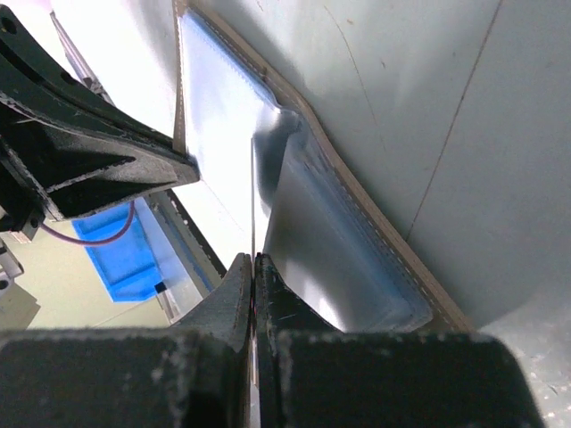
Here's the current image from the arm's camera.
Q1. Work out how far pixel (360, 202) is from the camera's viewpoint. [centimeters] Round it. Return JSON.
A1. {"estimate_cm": 11}

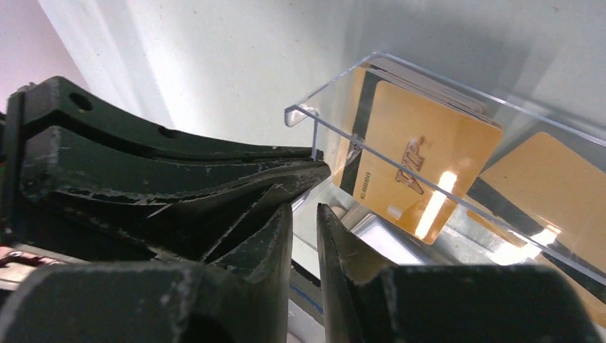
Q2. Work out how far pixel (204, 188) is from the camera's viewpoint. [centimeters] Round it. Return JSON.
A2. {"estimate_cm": 12}

